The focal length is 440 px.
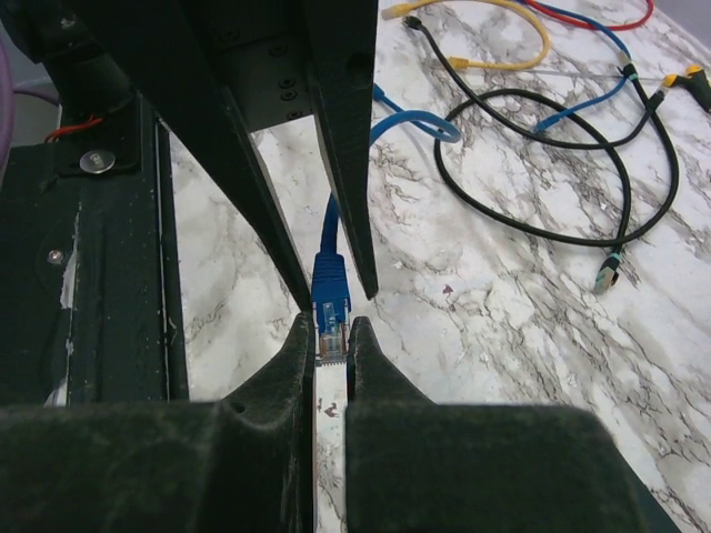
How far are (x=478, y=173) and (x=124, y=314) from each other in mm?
340

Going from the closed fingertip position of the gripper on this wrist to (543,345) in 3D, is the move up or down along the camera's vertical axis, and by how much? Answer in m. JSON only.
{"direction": "down", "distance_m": 0.040}

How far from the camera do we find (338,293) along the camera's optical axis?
5.73 inches

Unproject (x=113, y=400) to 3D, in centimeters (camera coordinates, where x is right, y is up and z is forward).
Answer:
(-16.6, -8.8, 29.2)

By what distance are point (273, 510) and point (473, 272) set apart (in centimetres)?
32.9

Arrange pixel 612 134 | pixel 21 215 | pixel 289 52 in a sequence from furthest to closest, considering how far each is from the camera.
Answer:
pixel 612 134 → pixel 21 215 → pixel 289 52

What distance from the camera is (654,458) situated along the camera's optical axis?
0.981ft

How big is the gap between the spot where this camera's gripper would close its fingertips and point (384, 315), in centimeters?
19.6

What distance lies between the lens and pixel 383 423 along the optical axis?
0.034 m

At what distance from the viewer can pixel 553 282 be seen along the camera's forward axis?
373 mm

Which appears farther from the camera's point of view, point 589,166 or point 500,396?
point 589,166

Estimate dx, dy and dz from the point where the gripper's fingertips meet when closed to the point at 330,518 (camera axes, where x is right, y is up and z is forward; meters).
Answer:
(-0.012, -0.134, 0.117)

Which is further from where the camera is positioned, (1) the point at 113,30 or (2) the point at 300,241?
(2) the point at 300,241

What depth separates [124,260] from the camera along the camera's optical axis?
34.8 centimetres

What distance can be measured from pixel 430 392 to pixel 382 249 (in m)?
0.127

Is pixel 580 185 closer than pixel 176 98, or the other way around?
pixel 176 98

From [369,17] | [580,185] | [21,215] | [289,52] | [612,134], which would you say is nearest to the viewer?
[369,17]

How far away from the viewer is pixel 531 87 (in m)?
0.519

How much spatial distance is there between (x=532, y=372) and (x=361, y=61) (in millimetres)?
282

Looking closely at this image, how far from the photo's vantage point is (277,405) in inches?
2.94

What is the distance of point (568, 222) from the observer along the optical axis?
41.0cm

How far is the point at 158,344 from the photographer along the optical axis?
315mm

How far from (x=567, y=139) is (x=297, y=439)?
0.498 meters

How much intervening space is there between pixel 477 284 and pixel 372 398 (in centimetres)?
30.1

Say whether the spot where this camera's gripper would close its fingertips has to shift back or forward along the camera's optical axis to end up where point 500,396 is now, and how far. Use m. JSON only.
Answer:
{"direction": "forward", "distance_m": 0.167}

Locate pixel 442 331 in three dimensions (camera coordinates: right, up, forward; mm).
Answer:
(65, -48, 340)

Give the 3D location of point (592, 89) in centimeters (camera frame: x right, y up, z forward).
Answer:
(28.7, 22.1, 52.8)
